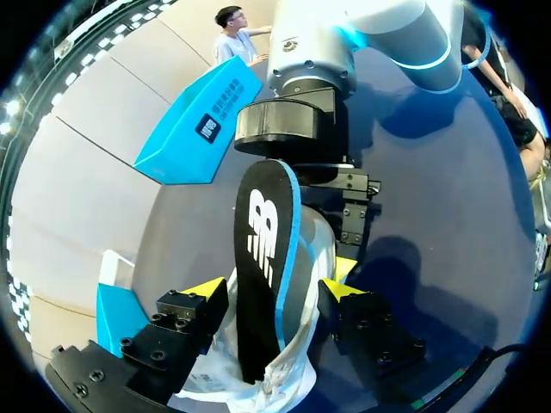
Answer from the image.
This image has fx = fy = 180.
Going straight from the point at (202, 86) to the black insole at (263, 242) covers 0.67m.
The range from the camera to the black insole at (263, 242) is 0.11m.
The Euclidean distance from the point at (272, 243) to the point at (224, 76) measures 0.46m.
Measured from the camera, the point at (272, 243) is 0.11m away.
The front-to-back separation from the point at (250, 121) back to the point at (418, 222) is 0.06m.
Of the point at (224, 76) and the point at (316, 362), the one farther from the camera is the point at (224, 76).
